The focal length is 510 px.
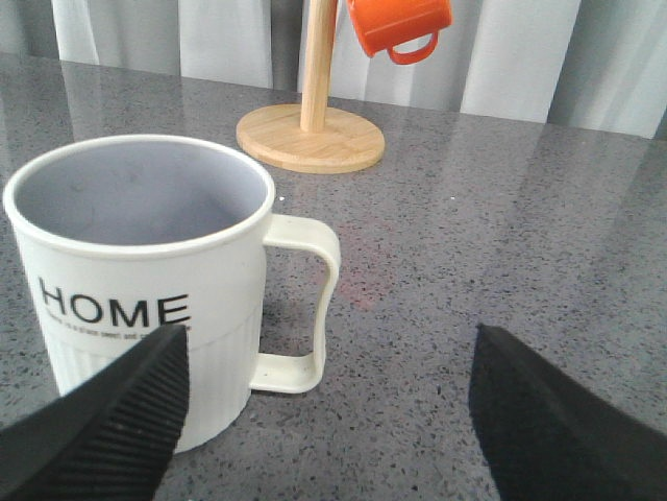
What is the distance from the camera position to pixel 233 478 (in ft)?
0.62

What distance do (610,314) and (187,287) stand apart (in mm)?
248

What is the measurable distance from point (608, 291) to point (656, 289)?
0.113ft

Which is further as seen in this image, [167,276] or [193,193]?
[193,193]

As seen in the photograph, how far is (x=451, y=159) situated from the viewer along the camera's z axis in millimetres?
456

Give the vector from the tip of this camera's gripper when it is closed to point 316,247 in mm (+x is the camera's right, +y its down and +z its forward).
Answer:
(-8, -29, 55)

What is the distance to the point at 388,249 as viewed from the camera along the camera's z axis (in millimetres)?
324

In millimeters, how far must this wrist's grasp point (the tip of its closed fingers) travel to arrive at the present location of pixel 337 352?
131

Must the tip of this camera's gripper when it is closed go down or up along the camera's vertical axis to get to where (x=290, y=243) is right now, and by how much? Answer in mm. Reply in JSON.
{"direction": "up", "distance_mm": 30}

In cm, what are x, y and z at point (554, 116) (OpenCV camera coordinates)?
(24.9, -13.5, 57.2)

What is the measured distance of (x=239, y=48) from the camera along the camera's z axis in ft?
1.81

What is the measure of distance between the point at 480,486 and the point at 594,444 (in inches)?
5.86

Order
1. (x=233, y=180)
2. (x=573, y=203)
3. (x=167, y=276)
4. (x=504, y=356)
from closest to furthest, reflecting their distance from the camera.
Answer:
(x=504, y=356) < (x=167, y=276) < (x=233, y=180) < (x=573, y=203)

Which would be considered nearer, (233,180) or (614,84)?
(233,180)

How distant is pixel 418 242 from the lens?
0.34 m

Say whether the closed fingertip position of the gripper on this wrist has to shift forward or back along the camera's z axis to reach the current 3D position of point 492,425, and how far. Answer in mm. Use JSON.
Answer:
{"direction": "back", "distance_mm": 18}

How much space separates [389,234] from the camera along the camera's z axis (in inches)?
13.38

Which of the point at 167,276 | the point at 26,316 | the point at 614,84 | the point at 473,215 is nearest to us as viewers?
the point at 167,276

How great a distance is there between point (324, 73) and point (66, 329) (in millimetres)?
321

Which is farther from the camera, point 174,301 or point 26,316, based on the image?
point 26,316

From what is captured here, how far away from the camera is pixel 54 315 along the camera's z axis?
155mm

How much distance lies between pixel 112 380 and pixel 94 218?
0.412 feet

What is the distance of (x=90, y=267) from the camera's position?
139mm

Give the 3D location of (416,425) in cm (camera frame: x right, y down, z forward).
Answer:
(3.6, 7.8, 21.5)

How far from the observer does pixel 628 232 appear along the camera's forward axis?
1.244 feet

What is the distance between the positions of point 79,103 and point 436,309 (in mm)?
377

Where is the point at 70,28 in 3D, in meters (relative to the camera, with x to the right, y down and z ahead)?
(-0.278, -0.224, 0.554)
